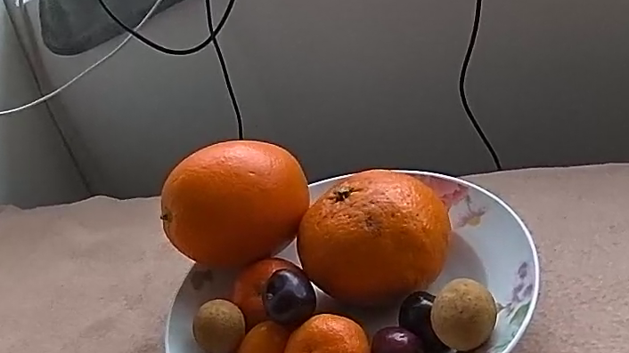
Quick check: is the big orange at column 232, row 201 more than 16 cm wide? Return JSON.
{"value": false}
In this image, would the heaped floral plate at column 494, row 249 be right or left of the big orange at column 232, row 201? Return JSON.
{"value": "right"}
